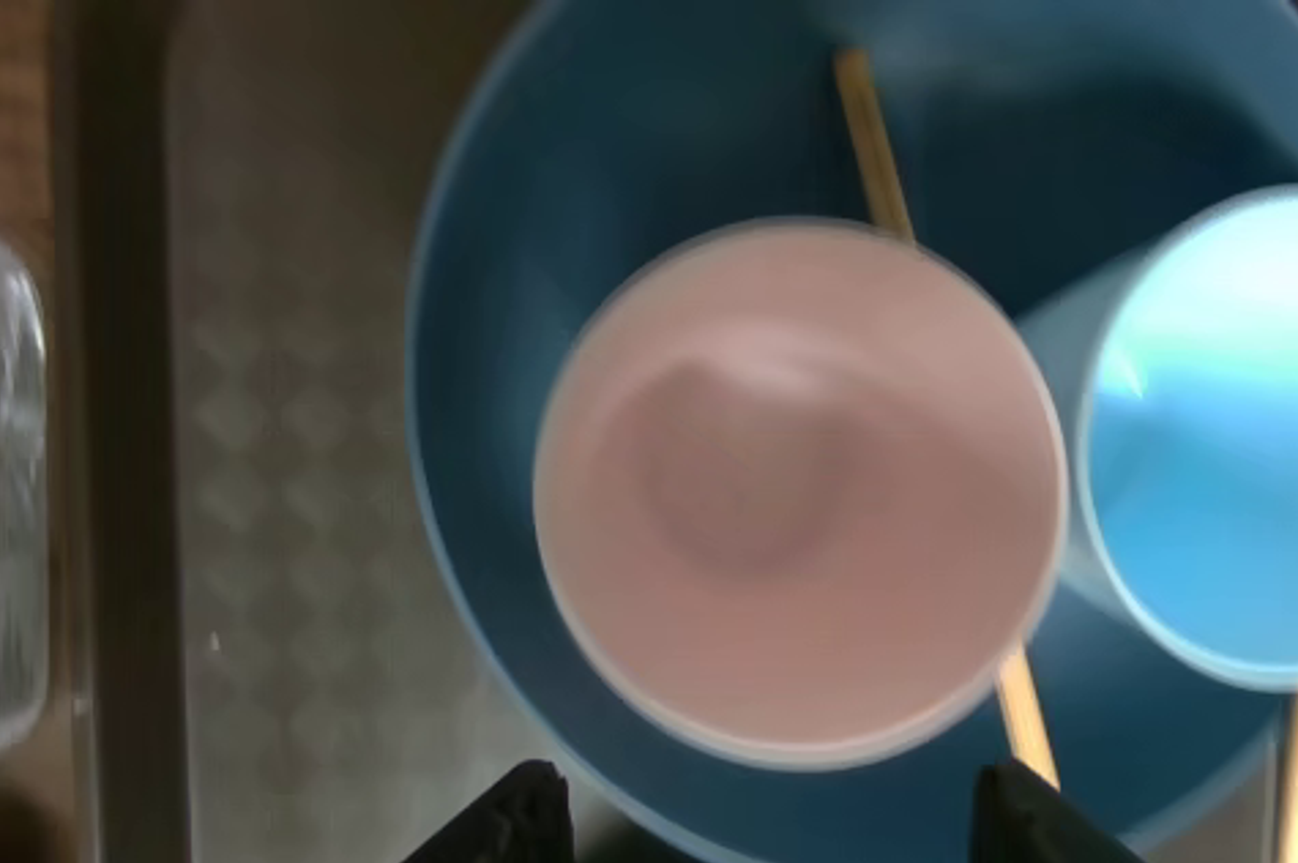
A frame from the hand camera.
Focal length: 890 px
1. width check, the pale pink cup at pixel (799, 454) vs 1.9 in: is it wider
Yes.
